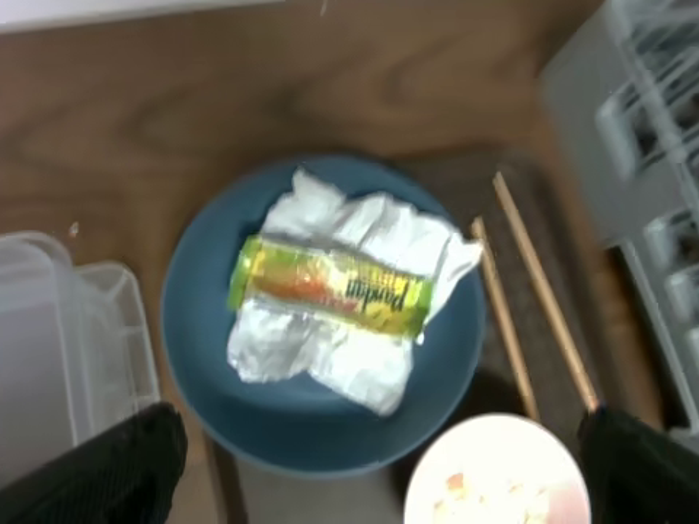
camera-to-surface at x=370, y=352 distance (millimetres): 326
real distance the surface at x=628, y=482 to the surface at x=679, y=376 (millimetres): 322
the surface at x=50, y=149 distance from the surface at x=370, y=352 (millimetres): 276
